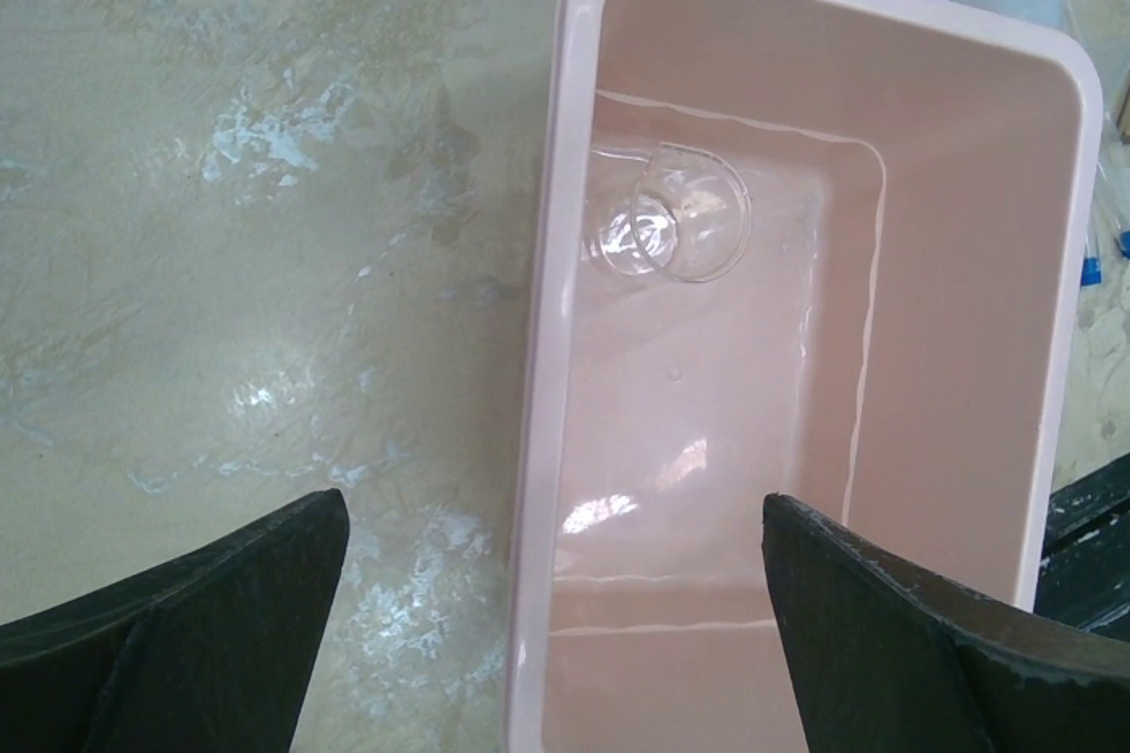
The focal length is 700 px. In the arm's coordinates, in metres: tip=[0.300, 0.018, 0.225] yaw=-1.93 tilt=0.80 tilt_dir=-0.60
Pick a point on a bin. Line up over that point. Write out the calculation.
Bin: pixel (539, 404)
Going straight down, the gripper lands at: (466, 411)
Gap right in the picture ≈ 0.011 m
Gap up in the picture ≈ 0.016 m
Picture right, in the arm's axes = (cos(yaw), sin(yaw)) = (cos(-1.93), sin(-1.93)) = (-0.352, -0.936)
Picture up, in the arm's axes = (-sin(yaw), cos(yaw)) = (0.936, -0.352)
Move = gap right * picture right + gap up * picture up = 0.011 * (-0.352, -0.936) + 0.016 * (0.936, -0.352) = (0.011, -0.016) m
Target = tip + move = (0.300, 0.018) + (0.011, -0.016) = (0.311, 0.002) m
Distance to move = sqrt(0.011^2 + (-0.016)^2) = 0.019 m
Already lined up (within 0.02 m)? 0.019 < 0.02, so yes
